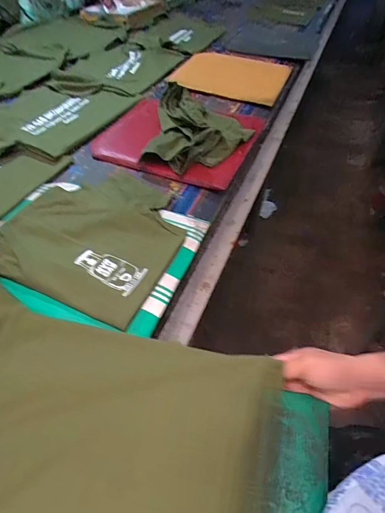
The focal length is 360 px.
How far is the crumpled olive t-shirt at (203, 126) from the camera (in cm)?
100.3
